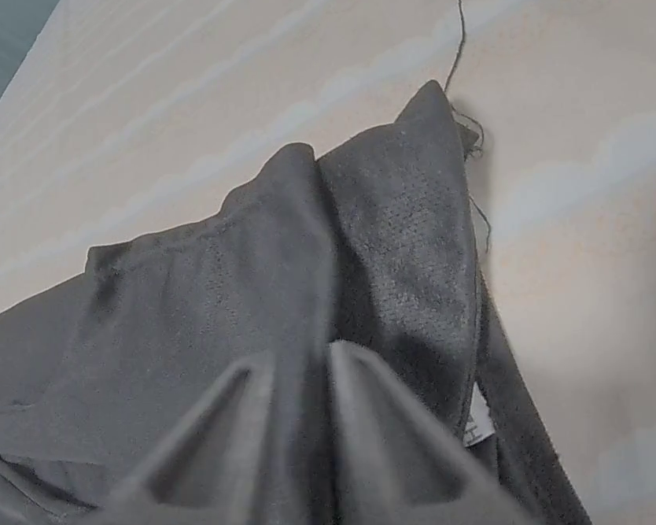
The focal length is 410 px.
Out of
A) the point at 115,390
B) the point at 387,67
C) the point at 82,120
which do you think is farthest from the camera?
the point at 82,120

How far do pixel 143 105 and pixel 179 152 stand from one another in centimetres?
8.9

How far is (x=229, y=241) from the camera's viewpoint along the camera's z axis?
17.1 cm

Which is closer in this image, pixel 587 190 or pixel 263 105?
pixel 587 190

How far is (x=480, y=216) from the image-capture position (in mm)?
122

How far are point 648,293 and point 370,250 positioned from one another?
0.264 ft

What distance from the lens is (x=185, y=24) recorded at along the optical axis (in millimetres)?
281

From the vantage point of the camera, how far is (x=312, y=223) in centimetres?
14.3

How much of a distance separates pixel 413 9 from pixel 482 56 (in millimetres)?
47

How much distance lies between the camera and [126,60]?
328 mm

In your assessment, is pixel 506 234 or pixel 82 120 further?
pixel 82 120

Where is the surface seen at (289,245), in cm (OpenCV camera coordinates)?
(-1.4, -0.6, 14.9)

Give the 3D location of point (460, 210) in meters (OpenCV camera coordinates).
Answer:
(0.039, -0.014, 0.119)

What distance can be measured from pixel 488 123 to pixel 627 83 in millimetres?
47

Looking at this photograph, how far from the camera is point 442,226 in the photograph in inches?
4.82

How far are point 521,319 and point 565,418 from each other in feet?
0.091

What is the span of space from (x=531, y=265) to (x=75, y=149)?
0.360m

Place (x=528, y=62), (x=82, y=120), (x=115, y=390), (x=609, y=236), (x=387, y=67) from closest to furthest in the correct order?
(x=609, y=236)
(x=528, y=62)
(x=387, y=67)
(x=115, y=390)
(x=82, y=120)

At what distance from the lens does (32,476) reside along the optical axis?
19.8 cm

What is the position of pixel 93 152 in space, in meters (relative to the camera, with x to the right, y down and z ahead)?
(-0.189, -0.080, 0.288)

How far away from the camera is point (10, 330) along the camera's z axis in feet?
0.841

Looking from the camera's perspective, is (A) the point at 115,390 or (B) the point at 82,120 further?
(B) the point at 82,120

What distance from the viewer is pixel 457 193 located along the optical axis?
0.393ft
